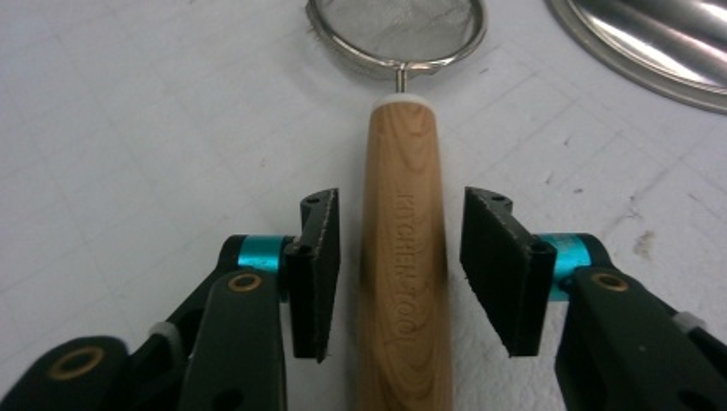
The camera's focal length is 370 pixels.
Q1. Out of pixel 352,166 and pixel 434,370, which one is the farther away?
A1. pixel 352,166

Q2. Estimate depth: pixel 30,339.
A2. 101 mm

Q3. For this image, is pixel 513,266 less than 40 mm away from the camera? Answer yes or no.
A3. no

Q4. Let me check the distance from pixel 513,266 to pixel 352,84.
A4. 101 mm

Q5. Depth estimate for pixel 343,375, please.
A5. 99 mm

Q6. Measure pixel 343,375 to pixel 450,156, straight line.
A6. 78 mm

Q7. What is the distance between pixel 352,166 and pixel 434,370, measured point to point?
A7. 73 mm

